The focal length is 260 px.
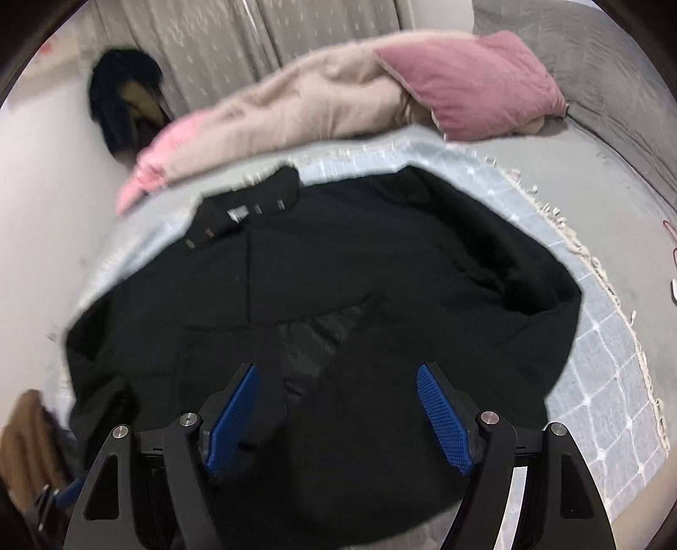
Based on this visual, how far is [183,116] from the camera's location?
1480 mm

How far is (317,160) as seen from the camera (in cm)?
52.9

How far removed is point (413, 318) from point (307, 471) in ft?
0.56

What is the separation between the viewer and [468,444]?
0.06 metres

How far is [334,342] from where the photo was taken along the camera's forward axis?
0.26 meters

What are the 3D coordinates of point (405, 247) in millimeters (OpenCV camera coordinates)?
(85, -61, 318)

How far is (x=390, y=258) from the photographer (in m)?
0.31

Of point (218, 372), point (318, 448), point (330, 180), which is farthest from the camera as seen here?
point (330, 180)

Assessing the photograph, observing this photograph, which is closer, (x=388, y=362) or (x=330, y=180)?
(x=388, y=362)

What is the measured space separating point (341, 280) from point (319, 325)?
0.205ft

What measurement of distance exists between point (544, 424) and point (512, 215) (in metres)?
0.31

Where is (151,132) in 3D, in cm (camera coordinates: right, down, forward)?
(-144.9, -126.8, 133.2)

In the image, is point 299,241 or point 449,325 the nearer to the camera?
point 449,325

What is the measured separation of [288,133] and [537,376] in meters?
0.75

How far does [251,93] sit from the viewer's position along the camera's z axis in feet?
2.22

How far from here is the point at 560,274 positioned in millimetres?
215

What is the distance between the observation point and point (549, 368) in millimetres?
178
